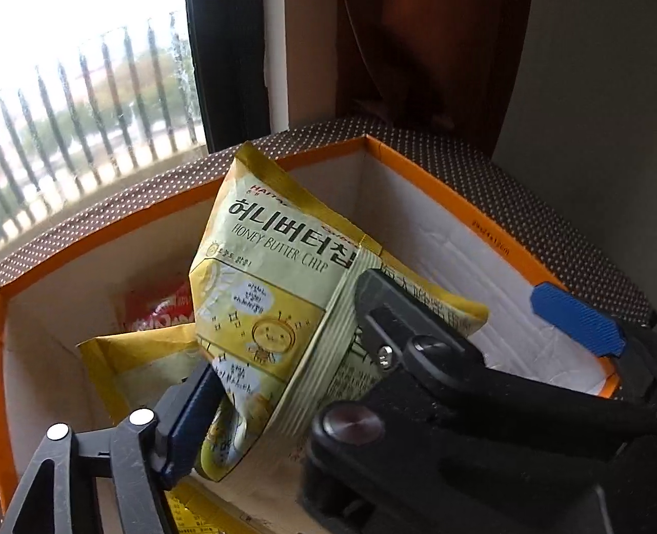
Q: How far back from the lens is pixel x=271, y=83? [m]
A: 0.459 meters
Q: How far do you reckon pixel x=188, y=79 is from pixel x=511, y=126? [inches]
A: 22.9 inches
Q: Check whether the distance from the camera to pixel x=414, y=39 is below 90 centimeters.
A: yes
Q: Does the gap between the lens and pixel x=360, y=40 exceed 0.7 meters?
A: no
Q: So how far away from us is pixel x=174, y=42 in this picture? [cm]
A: 37.5 centimeters
